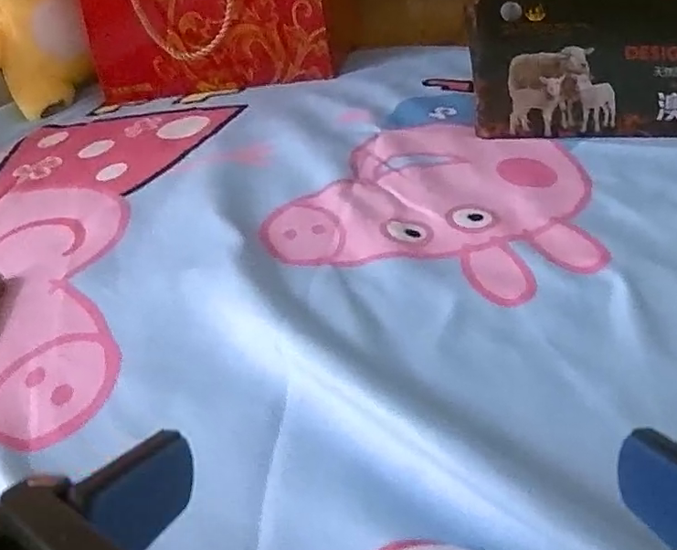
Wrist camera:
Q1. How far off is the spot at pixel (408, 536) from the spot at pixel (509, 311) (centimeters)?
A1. ~9.7 centimeters

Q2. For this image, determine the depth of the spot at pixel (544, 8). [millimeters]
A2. ~314 millimeters

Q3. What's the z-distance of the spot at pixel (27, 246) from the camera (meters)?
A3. ~0.351 meters

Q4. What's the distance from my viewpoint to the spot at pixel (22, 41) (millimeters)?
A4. ~514 millimeters

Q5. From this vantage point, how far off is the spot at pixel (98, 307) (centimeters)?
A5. ~28.8 centimeters

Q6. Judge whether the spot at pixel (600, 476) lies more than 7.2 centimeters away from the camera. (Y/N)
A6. Y

